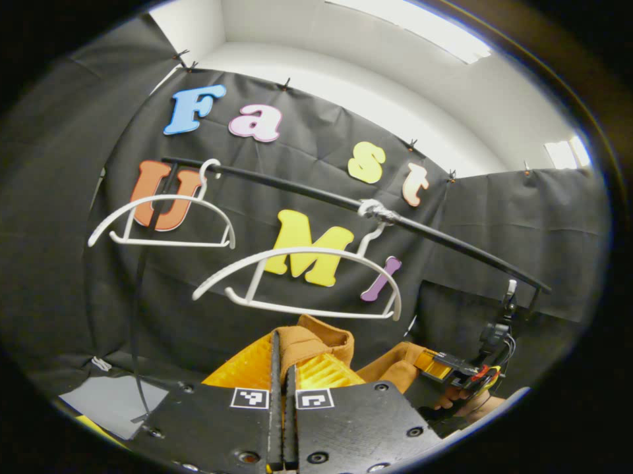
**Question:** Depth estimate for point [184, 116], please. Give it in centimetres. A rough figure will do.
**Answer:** The camera is 66 centimetres from point [184, 116].

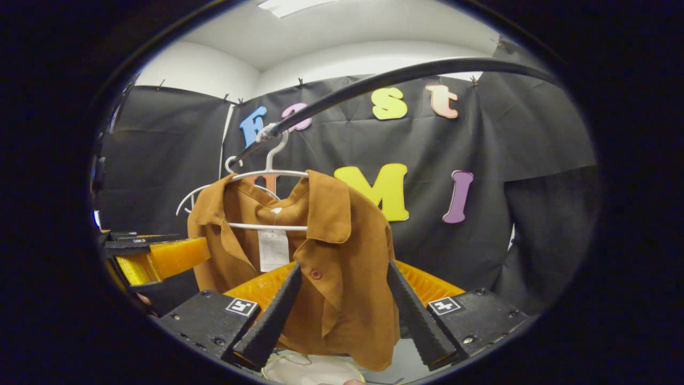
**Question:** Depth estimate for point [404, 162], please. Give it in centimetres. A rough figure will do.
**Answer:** The camera is 80 centimetres from point [404, 162].

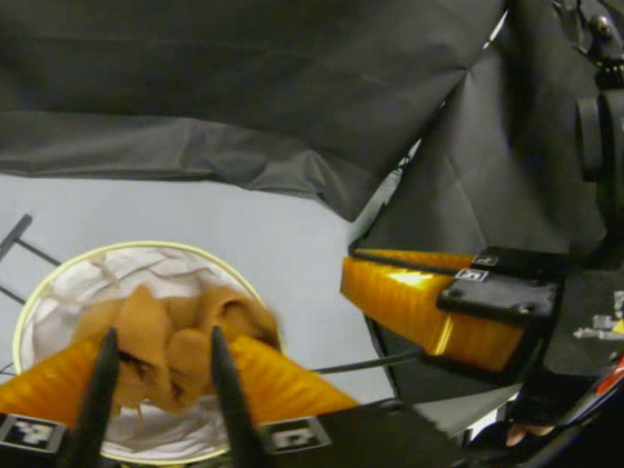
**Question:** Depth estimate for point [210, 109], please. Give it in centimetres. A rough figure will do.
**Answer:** The camera is 75 centimetres from point [210, 109].

